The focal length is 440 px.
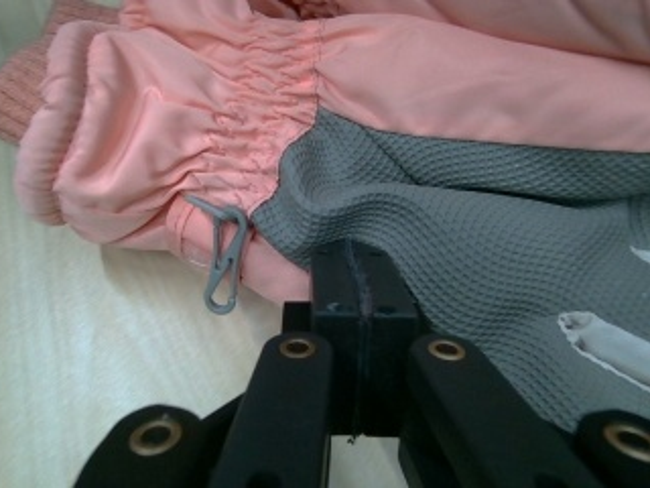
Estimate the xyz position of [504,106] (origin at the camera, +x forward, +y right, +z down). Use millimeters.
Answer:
(122, 49, -37)

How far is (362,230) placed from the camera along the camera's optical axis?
10.1 centimetres

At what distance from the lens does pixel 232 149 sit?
111mm

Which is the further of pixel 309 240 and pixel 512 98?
pixel 512 98

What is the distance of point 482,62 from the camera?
0.124 m

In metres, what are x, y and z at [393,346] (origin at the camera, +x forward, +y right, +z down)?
(0.075, 0.011, 0.017)

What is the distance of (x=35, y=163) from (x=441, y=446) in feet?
0.331

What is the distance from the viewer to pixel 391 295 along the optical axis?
80 millimetres

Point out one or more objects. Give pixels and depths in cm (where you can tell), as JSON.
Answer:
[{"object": "small grey clip", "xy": [222, 265]}, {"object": "gathered pink cuff", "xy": [177, 143], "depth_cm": 10.5}, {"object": "grey mesh palm", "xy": [500, 234]}]

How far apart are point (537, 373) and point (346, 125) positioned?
7.0 cm

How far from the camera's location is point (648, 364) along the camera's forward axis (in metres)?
0.097

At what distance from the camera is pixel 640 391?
0.314ft

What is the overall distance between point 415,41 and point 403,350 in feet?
0.301

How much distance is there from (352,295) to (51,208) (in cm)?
8.2

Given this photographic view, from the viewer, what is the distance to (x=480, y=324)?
0.098 metres

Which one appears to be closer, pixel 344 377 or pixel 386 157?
pixel 344 377

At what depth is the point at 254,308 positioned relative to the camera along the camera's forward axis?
0.110 m

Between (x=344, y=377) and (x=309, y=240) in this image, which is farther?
(x=309, y=240)
